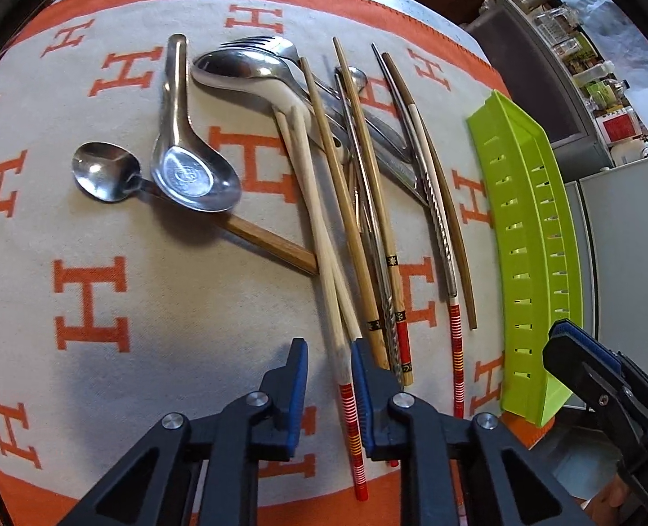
1. what is distance of the surface at (105, 312) to the camera
Measure in cm. Just the number.
9.7
2. is the camera less than 9 cm away from the surface at (546, 270)
no
3. Is the surface at (449, 209) nearer than 8 cm to the camera or not?
no
4. Now find how far the surface at (473, 349) is from the surface at (105, 312). Measure in cm. Just the number.
22.8
5. Please compute the straight-line distance between the surface at (180, 328) and the surface at (391, 308). Measure in cm. Just the number.
10.6
6. distance the surface at (449, 209) and the surface at (546, 270)
Measure in cm. Just the number.
8.9
7. The surface at (389, 139) vs the surface at (180, 328), which is nearer the lens?
surface at (180, 328)
8. Depth of the surface at (473, 349) from the viewer in cm? Just the number.
17.5
